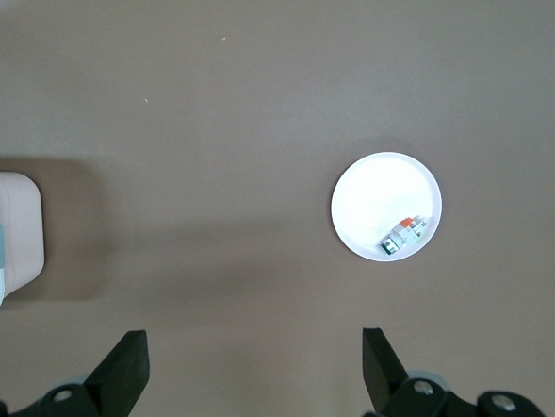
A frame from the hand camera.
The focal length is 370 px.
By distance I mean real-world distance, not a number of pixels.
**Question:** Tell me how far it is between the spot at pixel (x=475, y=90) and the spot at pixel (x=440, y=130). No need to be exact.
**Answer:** 9 cm.

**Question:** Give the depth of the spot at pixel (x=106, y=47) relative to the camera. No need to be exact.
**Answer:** 61 cm.

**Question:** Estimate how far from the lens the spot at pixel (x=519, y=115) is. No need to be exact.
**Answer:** 60 cm.

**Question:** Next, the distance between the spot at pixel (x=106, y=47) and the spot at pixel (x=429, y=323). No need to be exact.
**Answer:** 74 cm.

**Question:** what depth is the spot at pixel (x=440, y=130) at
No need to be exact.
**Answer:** 61 cm.

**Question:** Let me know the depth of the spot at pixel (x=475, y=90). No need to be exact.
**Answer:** 60 cm.

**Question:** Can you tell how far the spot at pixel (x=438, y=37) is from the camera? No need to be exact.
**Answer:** 59 cm.

